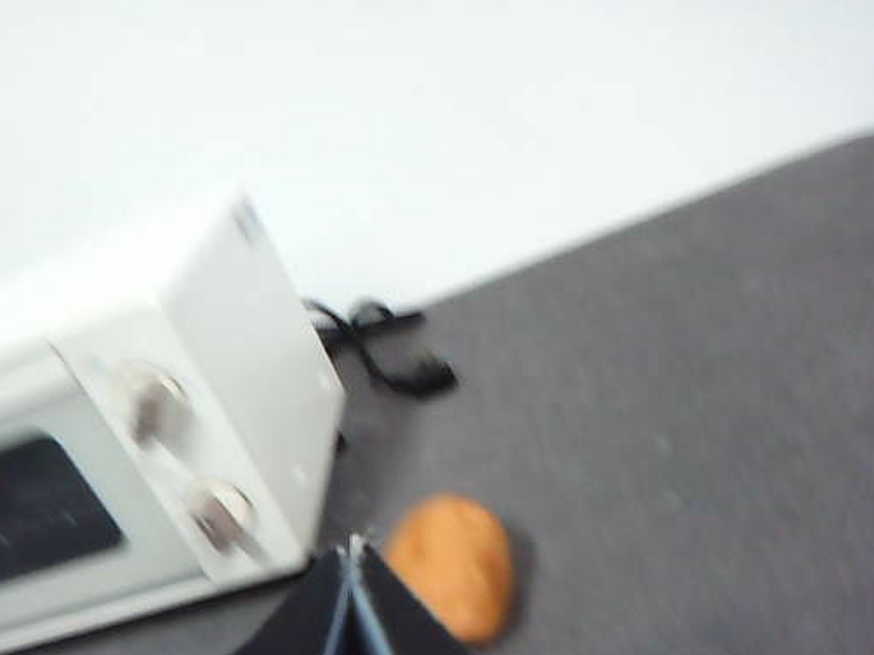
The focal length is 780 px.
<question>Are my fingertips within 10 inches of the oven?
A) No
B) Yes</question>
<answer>A</answer>
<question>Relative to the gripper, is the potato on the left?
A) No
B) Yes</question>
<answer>A</answer>
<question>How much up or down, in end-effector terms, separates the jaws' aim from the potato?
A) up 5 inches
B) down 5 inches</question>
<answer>B</answer>
